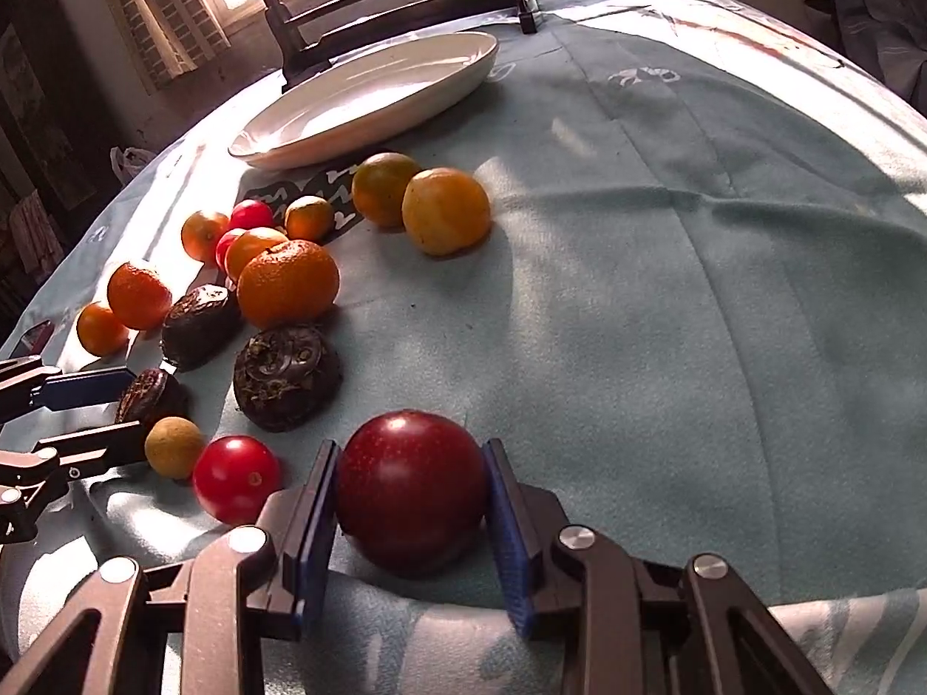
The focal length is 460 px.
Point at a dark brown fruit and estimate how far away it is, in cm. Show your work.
Location: (287, 374)
Edge pixels: (241, 410), (326, 341)
Size in the image = sqrt((326 - 241)^2 + (410 - 341)^2) = 109 px
True size: about 4.1 cm
Depth = focal length * true size / size in the image = 460 * 4.1 / 109 = 17.3 cm
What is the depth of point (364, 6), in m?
1.010
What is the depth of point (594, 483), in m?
0.108
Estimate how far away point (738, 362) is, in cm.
11.0
